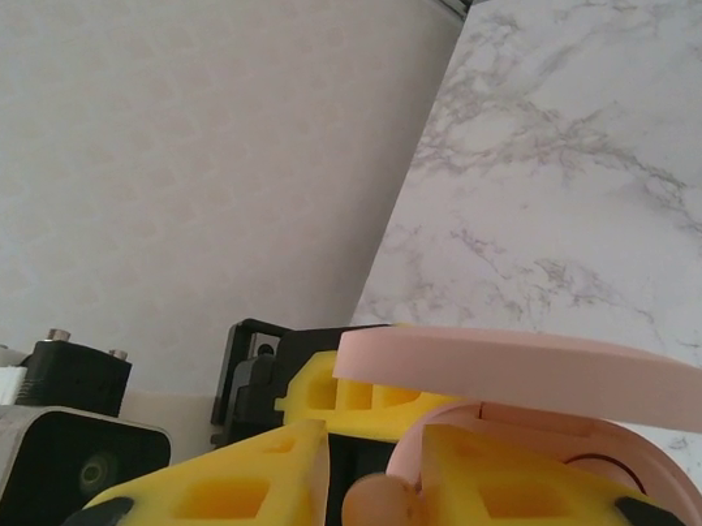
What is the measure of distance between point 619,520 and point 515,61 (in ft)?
2.118

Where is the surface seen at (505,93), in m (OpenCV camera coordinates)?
(0.189, -0.208, 0.613)

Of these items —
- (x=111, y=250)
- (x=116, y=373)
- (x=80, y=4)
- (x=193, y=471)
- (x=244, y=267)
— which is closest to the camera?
(x=193, y=471)

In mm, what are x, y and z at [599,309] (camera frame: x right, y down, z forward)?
(215, 40, 434)

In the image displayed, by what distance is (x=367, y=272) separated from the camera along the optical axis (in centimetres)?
82.0

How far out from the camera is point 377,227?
2.665ft

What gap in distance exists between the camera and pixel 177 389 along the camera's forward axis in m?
0.721

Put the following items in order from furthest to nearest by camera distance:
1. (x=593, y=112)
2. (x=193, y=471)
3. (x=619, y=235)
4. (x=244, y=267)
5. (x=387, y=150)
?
1. (x=387, y=150)
2. (x=244, y=267)
3. (x=593, y=112)
4. (x=619, y=235)
5. (x=193, y=471)

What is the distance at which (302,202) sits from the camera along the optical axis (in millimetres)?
747

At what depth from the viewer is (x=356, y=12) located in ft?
2.371

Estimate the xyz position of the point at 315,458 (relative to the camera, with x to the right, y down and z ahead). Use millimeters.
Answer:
(-5, 30, 80)

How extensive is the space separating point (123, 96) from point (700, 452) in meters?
0.656

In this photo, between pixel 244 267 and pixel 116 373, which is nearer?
pixel 116 373

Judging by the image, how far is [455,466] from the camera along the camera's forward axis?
2.83 inches

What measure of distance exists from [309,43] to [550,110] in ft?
1.126

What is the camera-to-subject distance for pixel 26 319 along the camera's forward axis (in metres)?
0.608

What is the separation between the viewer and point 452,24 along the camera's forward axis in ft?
2.607

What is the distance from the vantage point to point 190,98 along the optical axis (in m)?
0.643

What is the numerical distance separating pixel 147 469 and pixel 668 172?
44.4 centimetres

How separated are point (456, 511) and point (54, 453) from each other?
88mm

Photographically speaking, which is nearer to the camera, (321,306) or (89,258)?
(89,258)

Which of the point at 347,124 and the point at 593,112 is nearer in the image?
the point at 593,112

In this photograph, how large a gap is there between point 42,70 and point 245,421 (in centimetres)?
57.5
